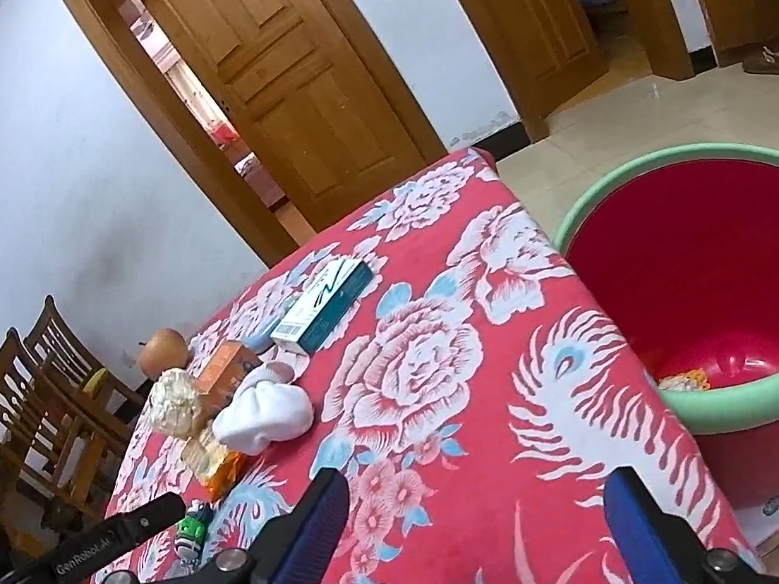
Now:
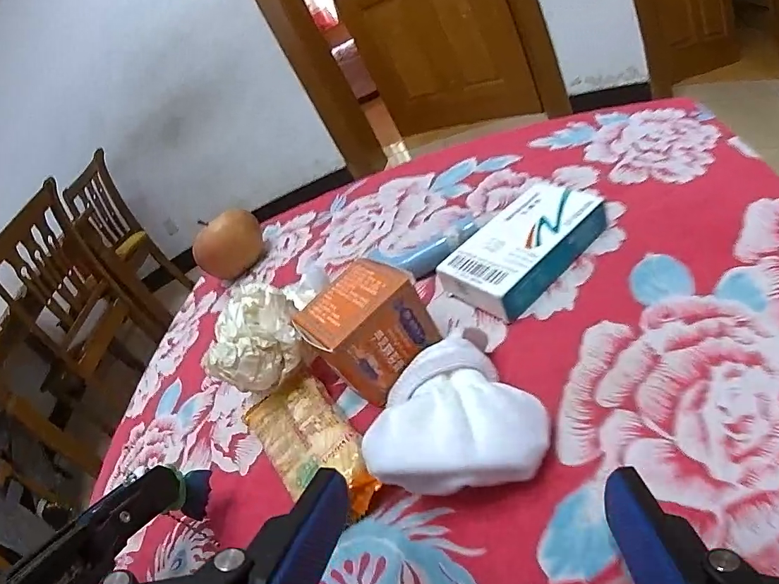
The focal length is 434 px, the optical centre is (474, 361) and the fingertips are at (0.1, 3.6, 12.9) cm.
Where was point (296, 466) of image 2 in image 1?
[200, 464]
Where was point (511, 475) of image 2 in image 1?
[287, 430]
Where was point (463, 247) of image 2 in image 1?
[285, 318]
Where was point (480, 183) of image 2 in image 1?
[312, 270]
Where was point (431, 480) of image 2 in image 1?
[247, 441]
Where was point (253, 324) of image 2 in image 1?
[170, 391]
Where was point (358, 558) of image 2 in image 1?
[235, 508]
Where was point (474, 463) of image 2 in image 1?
[259, 424]
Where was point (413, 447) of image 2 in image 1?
[231, 424]
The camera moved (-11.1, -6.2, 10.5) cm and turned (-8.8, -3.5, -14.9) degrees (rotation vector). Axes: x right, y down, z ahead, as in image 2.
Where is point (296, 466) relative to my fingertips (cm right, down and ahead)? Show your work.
Same point in image 1: (200, 464)
Lens distortion: large, but it has little effect on this depth
Corrected for the turn = (200, 464) rotated by (8.8, 3.5, 14.9) degrees = (231, 327)
Disparity in y = 327 - 466 = -139 px
Pixels from centre = 327 - 361 = -34 px
Depth = (focal length × move down - pixels from centre × move ahead) / disparity = (434 × (-6.2) - (-34) × 10.5) / (-139) = (-2690.8 - (-357)) / (-139) = -2333.8 / (-139) = 16.8 cm
Right of the camera ≈ -7.5 cm
Down from the camera ≈ 4.4 cm
Offset = (right, down, depth) - fingertips = (-7.5, 4.4, 16.8) - (0.1, 3.6, 12.9) = (-7.6, 0.8, 3.9) cm
Would closing now pinch that exact spot? no
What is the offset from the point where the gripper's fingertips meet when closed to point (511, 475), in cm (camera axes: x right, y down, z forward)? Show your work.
Same point in image 1: (287, 430)
Lens distortion: too large to triangulate
Depth ≈ 14.1 cm
Right of the camera = (x - centre x) × depth / focal length = (511 - 474) × 14.1 / 434 = 1.2 cm
Down from the camera = (y - centre y) × depth / focal length = (475 - 361) × 14.1 / 434 = 3.7 cm
Offset = (right, down, depth) - fingertips = (1.2, 3.7, 14.1) - (0.1, 3.6, 12.9) = (1.1, 0.1, 1.2) cm
Would closing now pinch that exact spot? maybe
